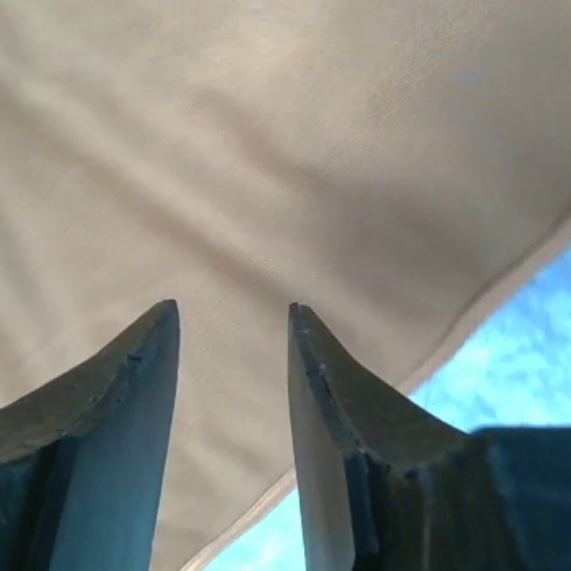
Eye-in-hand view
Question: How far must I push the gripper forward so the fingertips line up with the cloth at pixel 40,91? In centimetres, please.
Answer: 6.8

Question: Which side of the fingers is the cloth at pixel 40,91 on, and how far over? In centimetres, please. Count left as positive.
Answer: +5.6

